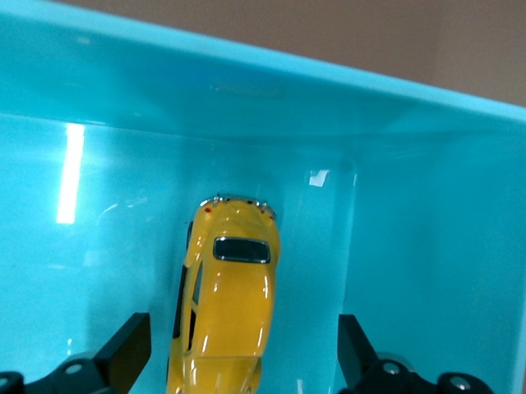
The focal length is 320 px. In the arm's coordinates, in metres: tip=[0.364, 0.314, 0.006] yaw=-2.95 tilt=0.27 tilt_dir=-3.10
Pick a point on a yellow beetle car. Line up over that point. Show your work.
Yellow beetle car: at (225, 304)
Going straight down, the gripper lands at: (245, 320)
Error right in the image ≈ -0.013 m
Error up in the image ≈ 0.021 m
Image right, in the arm's axes = (cos(yaw), sin(yaw)) = (cos(-2.95), sin(-2.95)) = (-0.982, -0.190)
Image up, in the arm's axes = (-sin(yaw), cos(yaw)) = (0.190, -0.982)
Move = error right × image right + error up × image up = -0.013 × (-0.982, -0.190) + 0.021 × (0.190, -0.982) = (0.017, -0.018) m
New position = tip + move = (0.364, 0.314) + (0.017, -0.018) = (0.381, 0.296) m
Length of the move = √(0.017² + (-0.018)²) = 0.025 m
Lined up before the move (within 0.02 m)? 0.025 ≥ 0.02, so no
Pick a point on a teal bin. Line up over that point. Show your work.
Teal bin: at (391, 178)
Going straight down, the gripper lands at: (245, 320)
Error right in the image ≈ 0.075 m
Error up in the image ≈ 0.071 m
Image right, in the arm's axes = (cos(yaw), sin(yaw)) = (cos(-2.95), sin(-2.95)) = (-0.982, -0.190)
Image up, in the arm's axes = (-sin(yaw), cos(yaw)) = (0.190, -0.982)
Move = error right × image right + error up × image up = 0.075 × (-0.982, -0.190) + 0.071 × (0.190, -0.982) = (-0.060, -0.084) m
New position = tip + move = (0.364, 0.314) + (-0.060, -0.084) = (0.304, 0.230) m
Length of the move = √((-0.060)² + (-0.084)²) = 0.103 m
Lined up before the move (within 0.02 m)? 0.103 ≥ 0.02, so no
